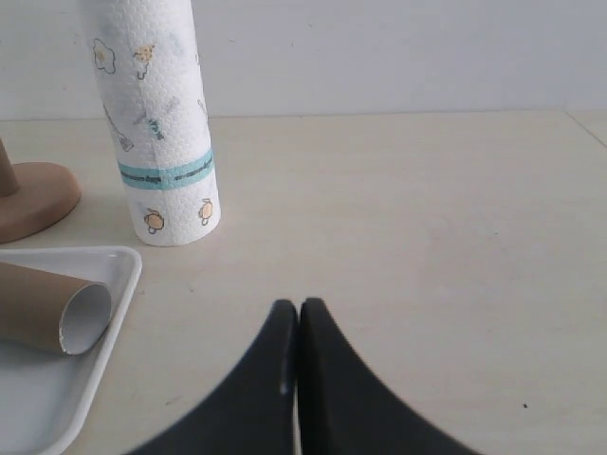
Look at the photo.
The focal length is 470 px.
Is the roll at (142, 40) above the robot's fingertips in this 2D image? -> Yes
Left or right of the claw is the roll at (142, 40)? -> Left
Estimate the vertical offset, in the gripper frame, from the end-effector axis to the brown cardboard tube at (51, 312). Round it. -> Down by 10 cm
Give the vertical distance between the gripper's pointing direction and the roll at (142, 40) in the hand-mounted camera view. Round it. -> Up by 7 cm
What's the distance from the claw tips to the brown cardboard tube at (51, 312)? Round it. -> 25 cm
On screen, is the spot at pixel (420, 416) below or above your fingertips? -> Below
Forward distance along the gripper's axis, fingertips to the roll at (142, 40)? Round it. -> 25 cm
